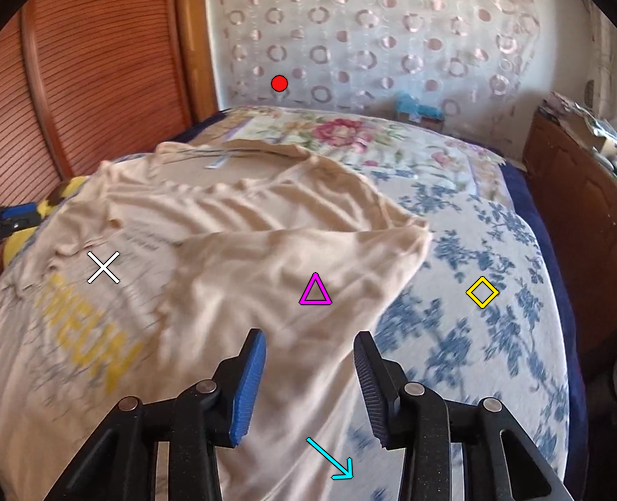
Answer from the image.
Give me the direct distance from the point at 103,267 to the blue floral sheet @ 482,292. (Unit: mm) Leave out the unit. 328
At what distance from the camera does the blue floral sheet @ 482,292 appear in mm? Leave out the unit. 174
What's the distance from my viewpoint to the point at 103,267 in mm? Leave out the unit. 201
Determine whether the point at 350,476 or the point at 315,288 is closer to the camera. point at 350,476
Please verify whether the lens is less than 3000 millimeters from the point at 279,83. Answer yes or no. Yes.
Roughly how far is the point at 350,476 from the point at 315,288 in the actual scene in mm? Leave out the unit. 115
